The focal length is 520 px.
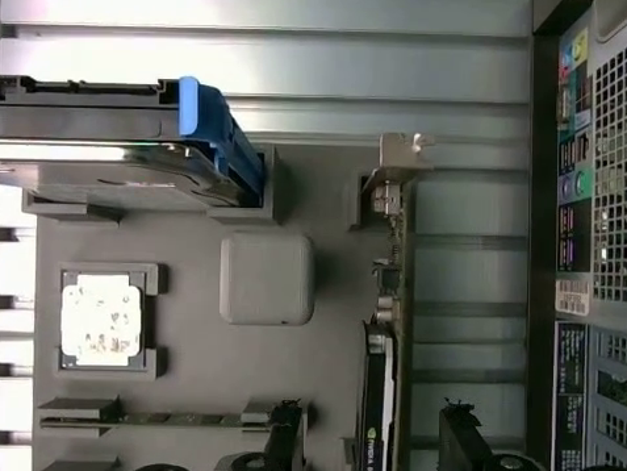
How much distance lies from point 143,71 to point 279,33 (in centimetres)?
8.3

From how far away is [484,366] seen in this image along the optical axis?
29.7 cm

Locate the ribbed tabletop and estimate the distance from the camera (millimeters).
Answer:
(254, 24), 314 millimeters

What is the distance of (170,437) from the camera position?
295mm

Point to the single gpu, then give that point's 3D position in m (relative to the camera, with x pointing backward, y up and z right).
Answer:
(379, 386), at (-0.219, -0.065, 0.028)

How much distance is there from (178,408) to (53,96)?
0.198 metres

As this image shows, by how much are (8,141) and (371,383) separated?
0.159 m

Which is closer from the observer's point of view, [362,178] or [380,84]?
[362,178]

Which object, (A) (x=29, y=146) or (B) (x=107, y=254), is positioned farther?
(B) (x=107, y=254)

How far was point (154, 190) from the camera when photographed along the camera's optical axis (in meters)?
0.212

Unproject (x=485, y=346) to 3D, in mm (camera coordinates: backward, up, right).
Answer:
(-298, -66, 102)

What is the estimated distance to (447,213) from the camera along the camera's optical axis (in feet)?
0.995

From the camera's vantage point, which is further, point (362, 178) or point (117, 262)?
point (117, 262)

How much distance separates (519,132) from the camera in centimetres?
30.4

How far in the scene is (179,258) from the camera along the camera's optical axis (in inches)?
11.90

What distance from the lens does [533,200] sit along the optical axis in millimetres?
284

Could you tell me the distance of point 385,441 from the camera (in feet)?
0.716

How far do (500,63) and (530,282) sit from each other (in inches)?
5.14

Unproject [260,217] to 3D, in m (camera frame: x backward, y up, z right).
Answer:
(-0.264, 0.009, -0.026)
